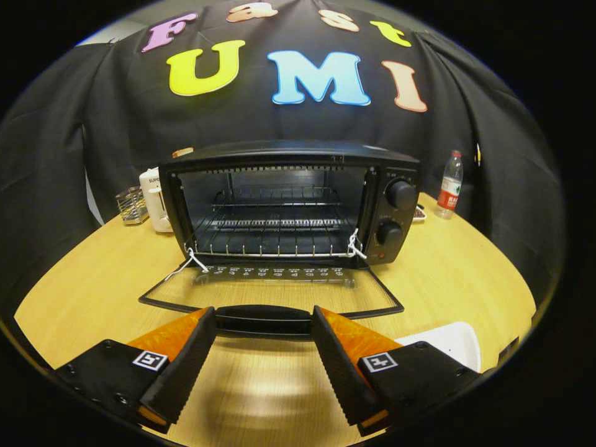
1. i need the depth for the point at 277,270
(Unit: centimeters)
Approximately 29.4cm
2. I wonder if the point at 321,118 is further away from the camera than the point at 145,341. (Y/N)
Y
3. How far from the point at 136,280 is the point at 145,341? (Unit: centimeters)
Approximately 26.5cm
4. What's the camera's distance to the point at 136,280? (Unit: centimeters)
Approximately 25.0cm
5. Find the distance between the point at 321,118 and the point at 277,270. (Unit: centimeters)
Approximately 60.8cm
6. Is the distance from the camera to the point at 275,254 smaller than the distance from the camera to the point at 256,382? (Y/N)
N
